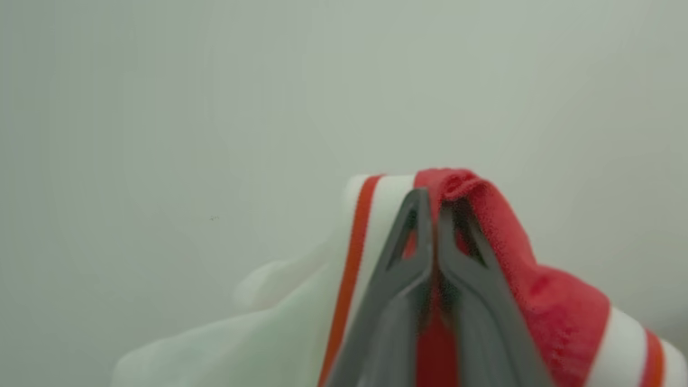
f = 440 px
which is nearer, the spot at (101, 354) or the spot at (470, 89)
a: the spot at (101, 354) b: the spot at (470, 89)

a

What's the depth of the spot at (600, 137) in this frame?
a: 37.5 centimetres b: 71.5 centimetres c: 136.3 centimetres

b

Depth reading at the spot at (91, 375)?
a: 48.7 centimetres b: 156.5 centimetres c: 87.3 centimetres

a

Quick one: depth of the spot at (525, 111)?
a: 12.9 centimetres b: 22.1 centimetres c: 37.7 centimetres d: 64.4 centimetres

d

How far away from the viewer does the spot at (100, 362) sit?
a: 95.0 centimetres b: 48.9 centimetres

b

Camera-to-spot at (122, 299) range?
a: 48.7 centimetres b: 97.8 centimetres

a

